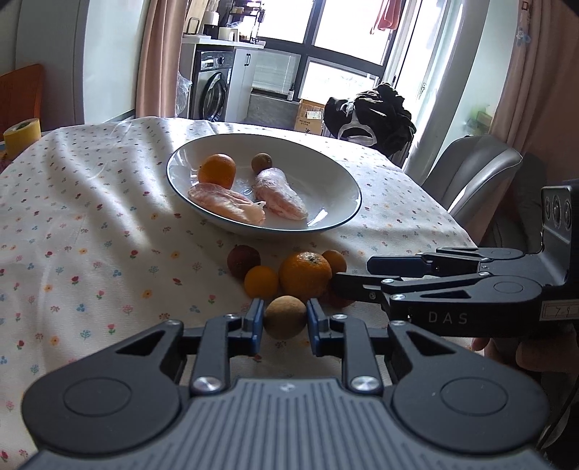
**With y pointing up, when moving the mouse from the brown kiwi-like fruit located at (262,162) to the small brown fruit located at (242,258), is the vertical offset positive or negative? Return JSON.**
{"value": "negative"}

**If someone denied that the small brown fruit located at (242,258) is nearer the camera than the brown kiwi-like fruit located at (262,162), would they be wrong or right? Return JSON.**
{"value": "wrong"}

